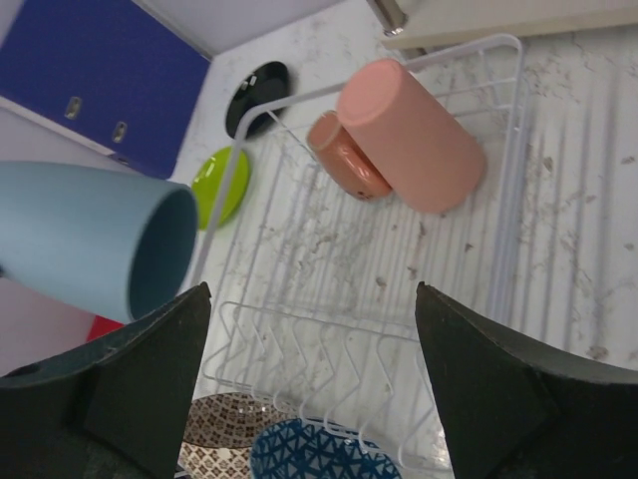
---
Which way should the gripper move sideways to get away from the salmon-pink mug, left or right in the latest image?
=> left
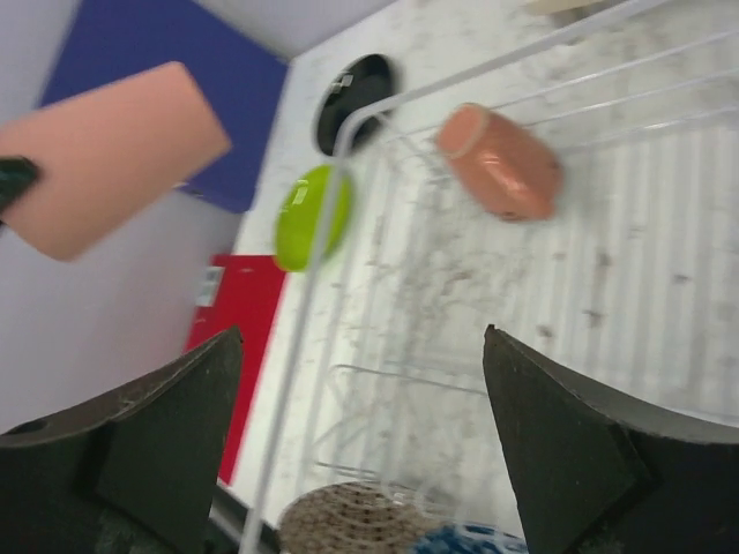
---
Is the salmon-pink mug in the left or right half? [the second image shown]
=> right
